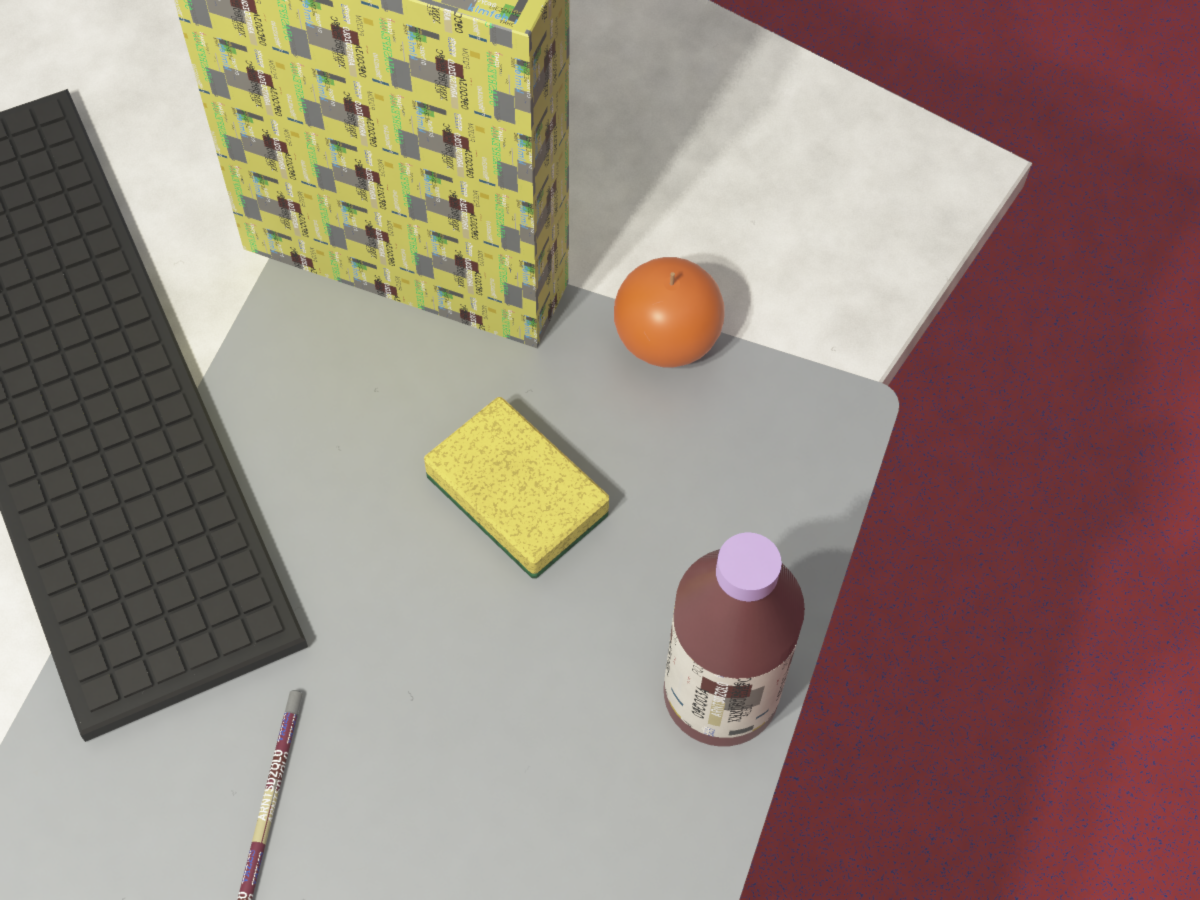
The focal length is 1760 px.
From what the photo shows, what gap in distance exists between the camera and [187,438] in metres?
1.03

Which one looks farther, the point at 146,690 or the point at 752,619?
the point at 146,690

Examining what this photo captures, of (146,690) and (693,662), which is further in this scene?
(146,690)

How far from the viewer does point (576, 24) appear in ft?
3.98

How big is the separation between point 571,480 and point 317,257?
0.22 m

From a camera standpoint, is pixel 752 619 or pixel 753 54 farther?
pixel 753 54

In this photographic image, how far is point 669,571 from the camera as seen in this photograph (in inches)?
39.96

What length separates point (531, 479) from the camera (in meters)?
1.01

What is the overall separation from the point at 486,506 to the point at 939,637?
3.372ft

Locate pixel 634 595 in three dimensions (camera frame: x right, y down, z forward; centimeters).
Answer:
(2.0, 8.4, 100.7)

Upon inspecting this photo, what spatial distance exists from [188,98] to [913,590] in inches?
41.96

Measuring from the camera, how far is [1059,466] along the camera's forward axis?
6.640ft

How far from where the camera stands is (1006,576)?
1.96m

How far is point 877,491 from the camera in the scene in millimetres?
2004

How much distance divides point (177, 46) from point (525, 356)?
1.130ft

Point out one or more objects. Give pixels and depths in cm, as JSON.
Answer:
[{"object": "sponge", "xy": [517, 487], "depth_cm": 101.2}]

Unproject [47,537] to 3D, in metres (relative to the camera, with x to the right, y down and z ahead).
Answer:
(-0.315, 0.050, 1.000)

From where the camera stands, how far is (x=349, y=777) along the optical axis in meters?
0.95
